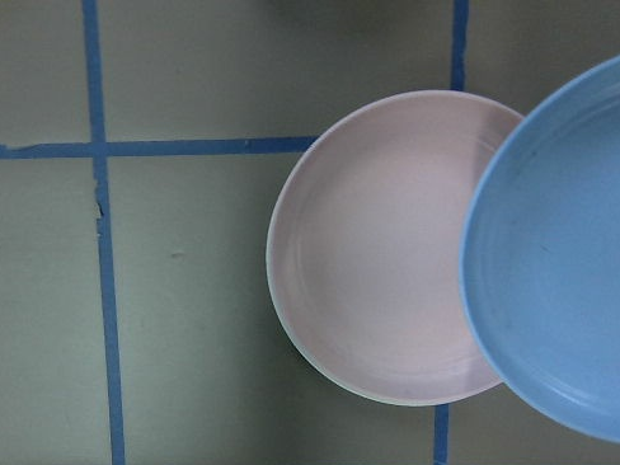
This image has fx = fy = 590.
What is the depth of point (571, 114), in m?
0.329
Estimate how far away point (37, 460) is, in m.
0.456
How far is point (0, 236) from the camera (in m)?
0.425
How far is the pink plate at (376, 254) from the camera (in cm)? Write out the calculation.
Real size ≈ 20.4 cm
Opposite edges: (376, 401), (401, 94)
Apparent size = √((401 − 376)² + (401 − 94)²) = 308 px
Distance = focal length × real size ÷ apparent size = 590 × 20.4 ÷ 308 = 39.1 cm
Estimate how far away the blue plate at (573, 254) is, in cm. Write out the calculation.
Real size ≈ 18.3 cm
Opposite edges: (550, 95), (550, 417)
Apparent size = 417 − 95 = 322 px
Distance = focal length × real size ÷ apparent size = 590 × 18.3 ÷ 322 = 33.5 cm
